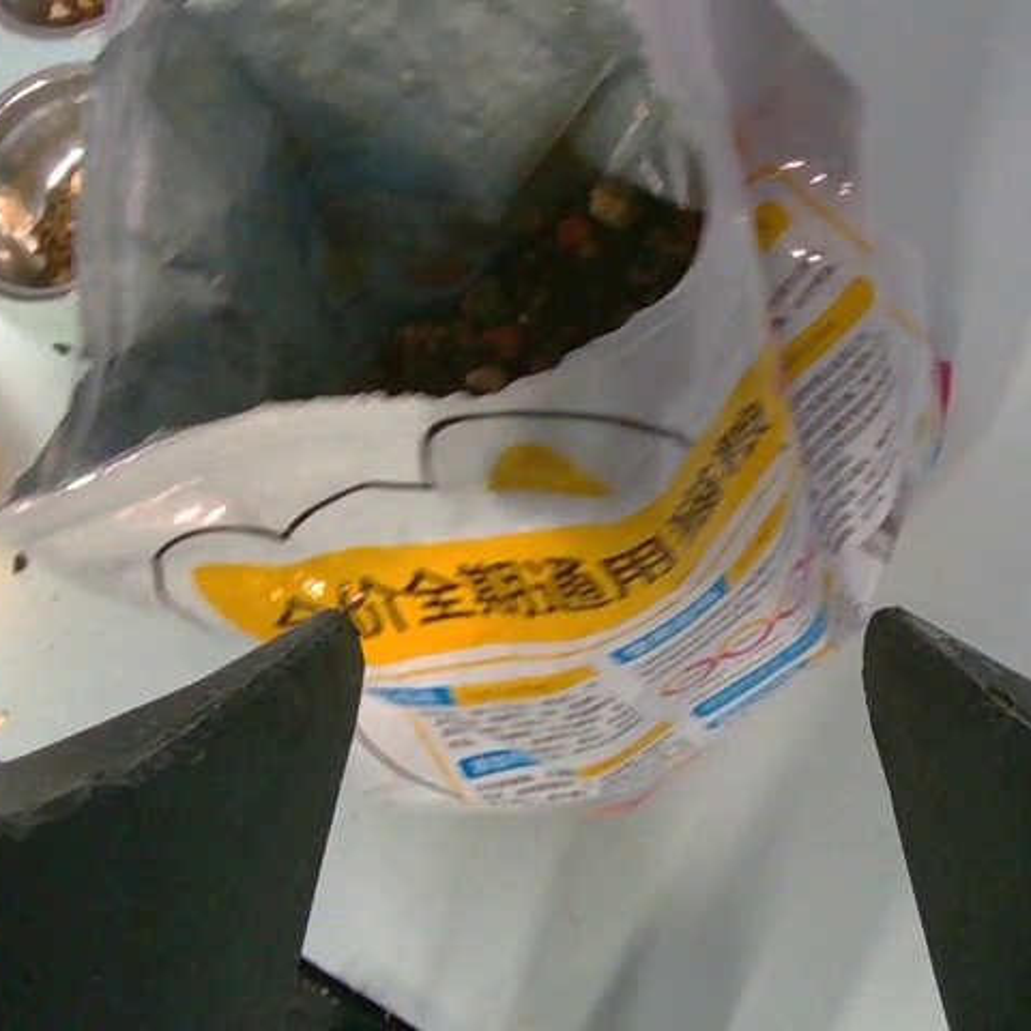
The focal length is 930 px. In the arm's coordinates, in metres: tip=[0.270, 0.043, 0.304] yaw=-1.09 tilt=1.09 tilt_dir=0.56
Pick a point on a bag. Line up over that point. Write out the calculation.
Bag: at (593, 531)
Spot straight below the gripper: (661, 652)
Offset right in the picture ≈ -0.007 m
Offset up in the picture ≈ 0.021 m
Picture right, in the arm's axes = (cos(yaw), sin(yaw)) = (cos(-1.09), sin(-1.09)) = (0.462, -0.887)
Picture up, in the arm's axes = (-sin(yaw), cos(yaw)) = (0.887, 0.462)
Move = offset right × picture right + offset up × picture up = -0.007 × (0.462, -0.887) + 0.021 × (0.887, 0.462) = (0.015, 0.016) m
New position = tip + move = (0.270, 0.043) + (0.015, 0.016) = (0.285, 0.059) m
Distance to move = √(0.015² + 0.016²) = 0.022 m
Lined up to begin with (within 0.02 m)? 0.022 ≥ 0.02, so no
